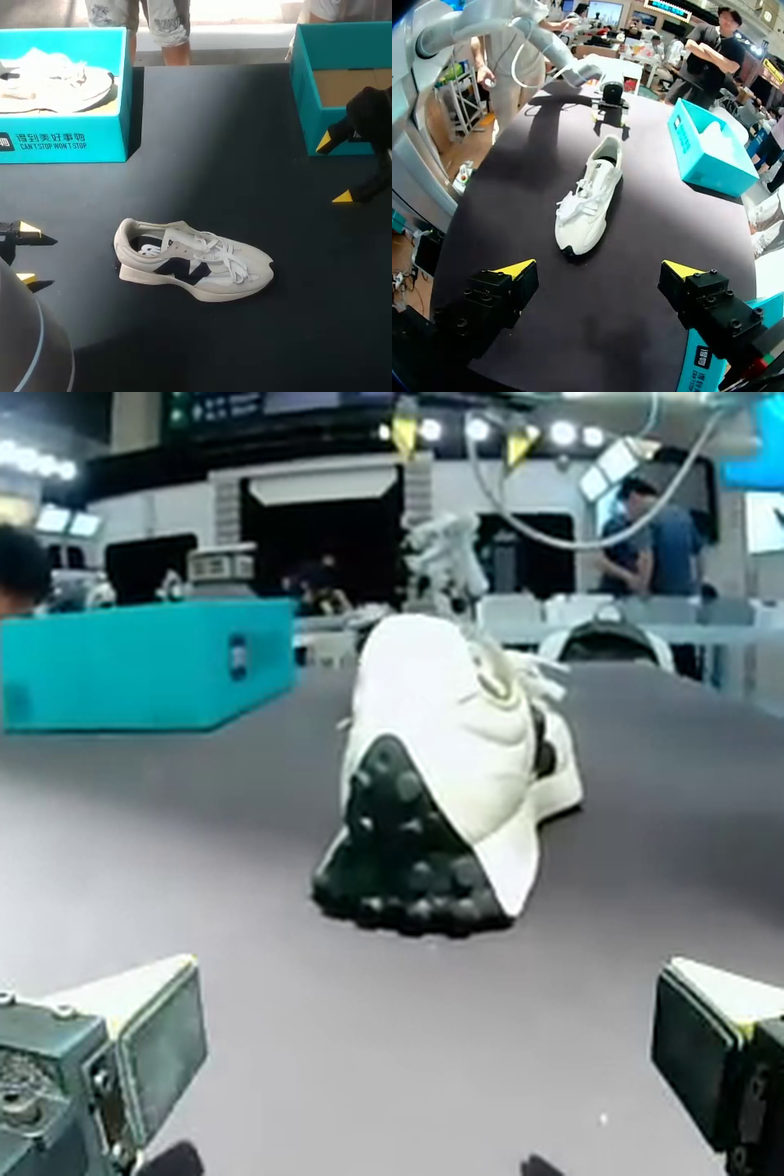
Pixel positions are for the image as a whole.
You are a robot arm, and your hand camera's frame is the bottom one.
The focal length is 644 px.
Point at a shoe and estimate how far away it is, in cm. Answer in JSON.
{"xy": [442, 785], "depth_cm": 24.4}
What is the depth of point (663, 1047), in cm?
10.1
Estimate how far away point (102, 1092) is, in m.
0.067
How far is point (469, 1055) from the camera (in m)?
0.175
